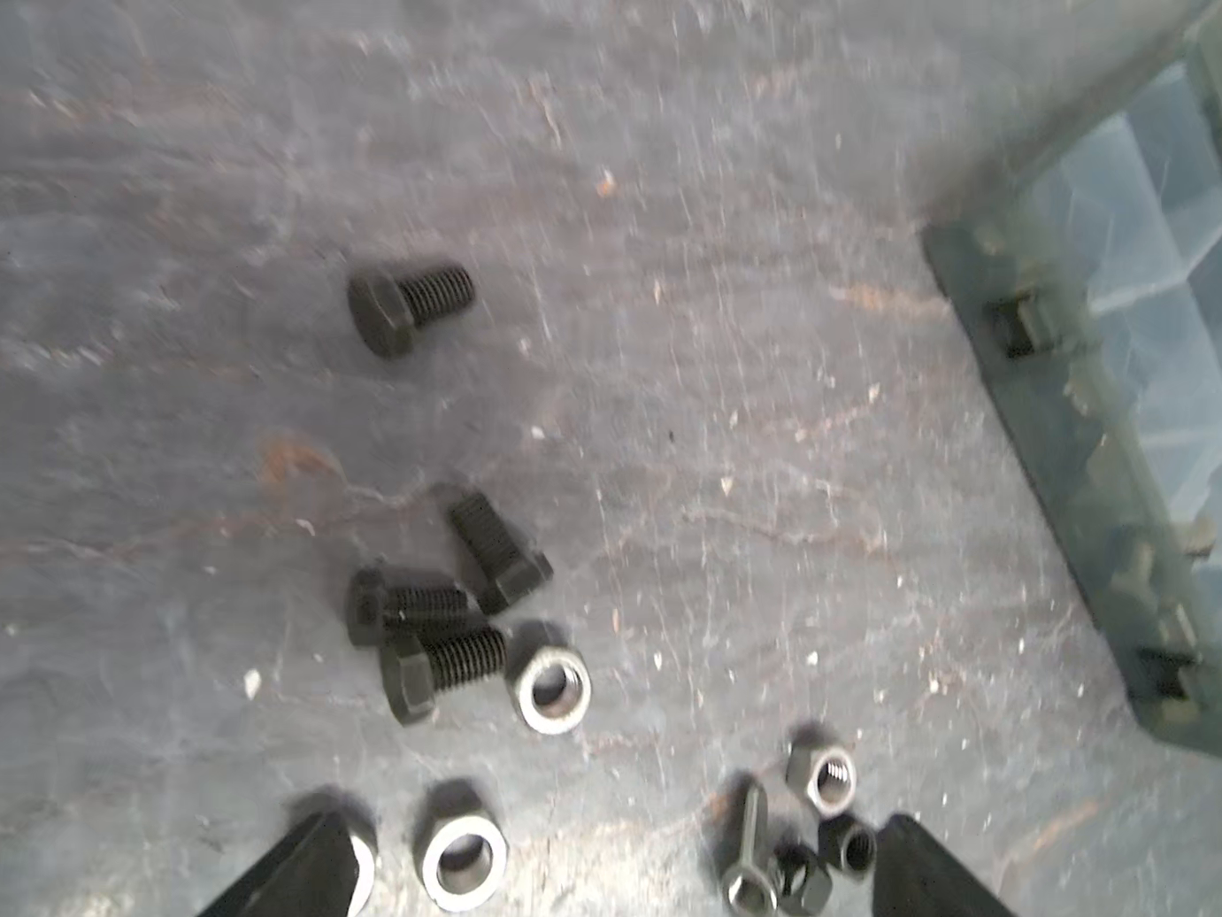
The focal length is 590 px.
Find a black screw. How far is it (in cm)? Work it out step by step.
Location: (396, 304)
Edges: (352, 315), (466, 307)
Size in the image = sqrt((466 - 352)^2 + (315 - 307)^2) = 114 px
Physical size ≈ 3.3 cm
Distance = focal length * physical size / size in the image = 590 * 3.3 / 114 = 17.1 cm
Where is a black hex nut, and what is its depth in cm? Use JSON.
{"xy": [803, 879], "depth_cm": 21.2}
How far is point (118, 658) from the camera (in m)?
0.152
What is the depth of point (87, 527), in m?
0.150
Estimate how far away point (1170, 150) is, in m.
0.287
